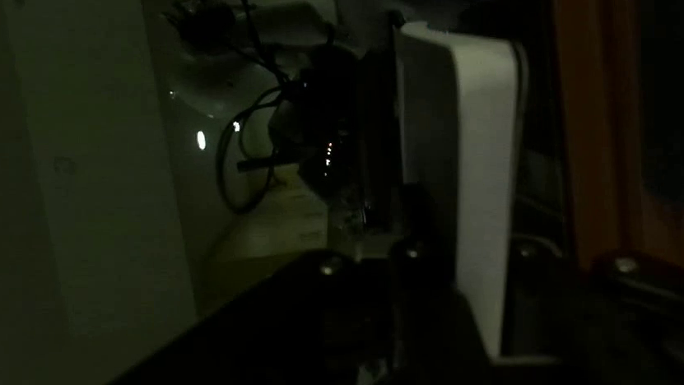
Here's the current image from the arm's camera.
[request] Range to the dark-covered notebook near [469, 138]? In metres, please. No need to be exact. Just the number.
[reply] 0.12
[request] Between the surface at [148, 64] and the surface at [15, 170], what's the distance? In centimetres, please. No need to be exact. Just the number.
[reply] 107
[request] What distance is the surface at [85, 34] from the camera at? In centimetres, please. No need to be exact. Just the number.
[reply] 396
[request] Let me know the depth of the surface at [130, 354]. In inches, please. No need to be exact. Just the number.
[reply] 155
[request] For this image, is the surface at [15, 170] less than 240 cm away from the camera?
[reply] No
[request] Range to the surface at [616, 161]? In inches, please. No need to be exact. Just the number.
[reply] 15
